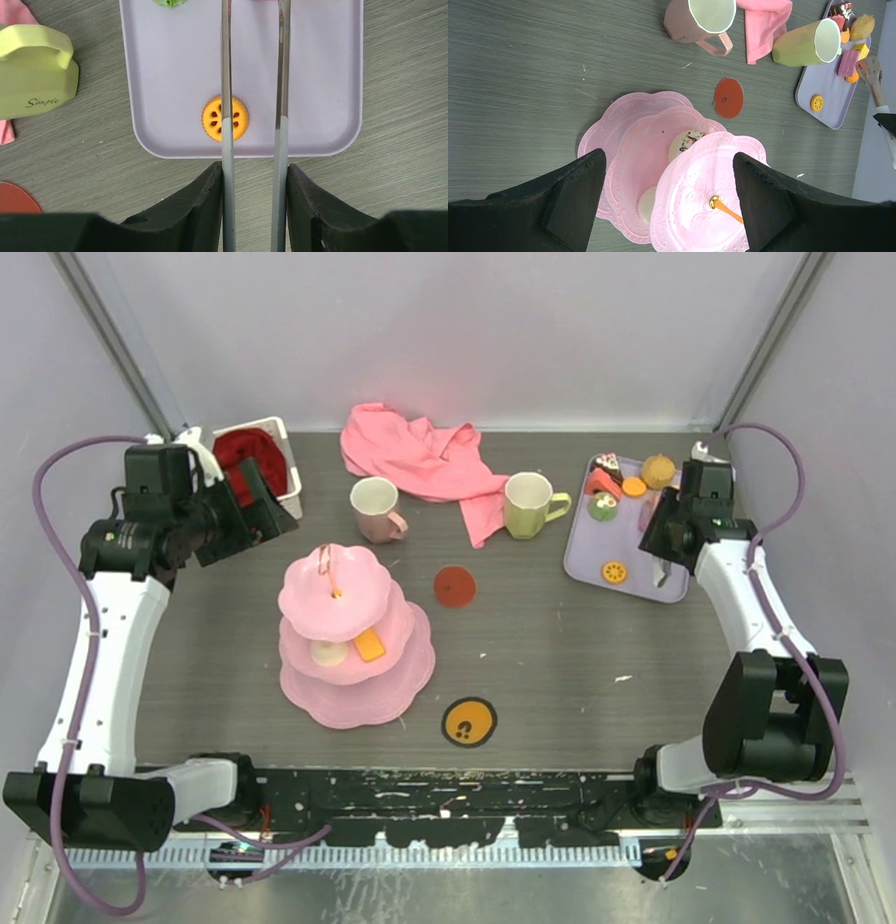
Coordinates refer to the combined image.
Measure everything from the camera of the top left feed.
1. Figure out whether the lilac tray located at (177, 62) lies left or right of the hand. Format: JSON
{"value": "left"}
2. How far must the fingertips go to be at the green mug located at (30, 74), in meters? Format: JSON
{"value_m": 0.21}
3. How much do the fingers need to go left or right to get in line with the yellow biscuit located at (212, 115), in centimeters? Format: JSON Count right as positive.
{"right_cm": -4}
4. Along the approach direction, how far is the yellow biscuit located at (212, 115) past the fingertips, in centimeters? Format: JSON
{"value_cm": 10}
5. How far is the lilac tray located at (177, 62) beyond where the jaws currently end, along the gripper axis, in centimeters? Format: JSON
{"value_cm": 15}
